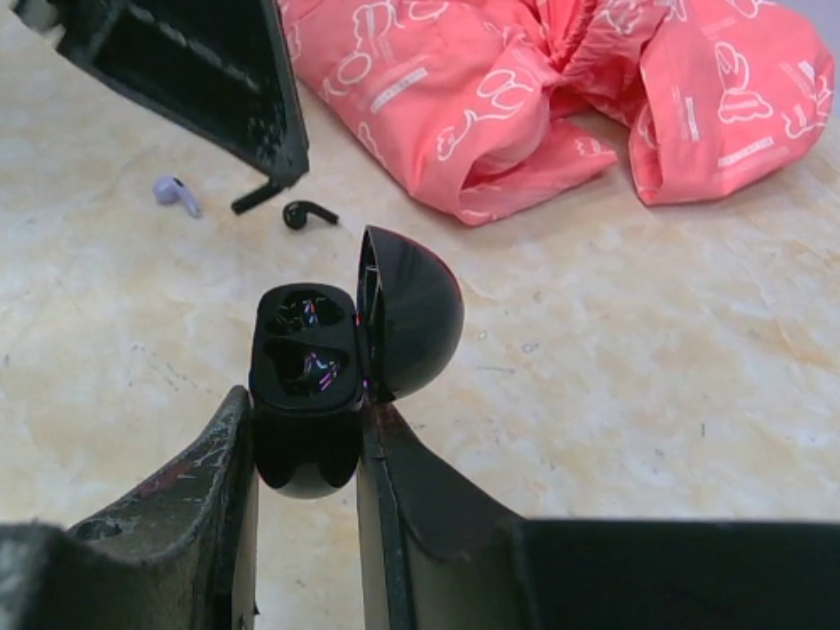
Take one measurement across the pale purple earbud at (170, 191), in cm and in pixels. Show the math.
Actual size ~ 2.7 cm
Opposite edges: (154, 185), (198, 202)
Apparent size = sqrt((198 - 154)**2 + (202 - 185)**2) = 47 px
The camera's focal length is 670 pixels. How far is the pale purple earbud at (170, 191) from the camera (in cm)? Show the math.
Depth = focal length * actual size / apparent size = 670 * 2.7 / 47 = 38.5 cm
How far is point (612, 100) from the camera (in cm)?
46.6
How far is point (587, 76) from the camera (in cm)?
43.5
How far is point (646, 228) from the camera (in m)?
0.416
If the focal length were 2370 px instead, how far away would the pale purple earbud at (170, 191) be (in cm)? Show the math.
Depth = focal length * actual size / apparent size = 2370 * 2.7 / 47 = 136.1 cm
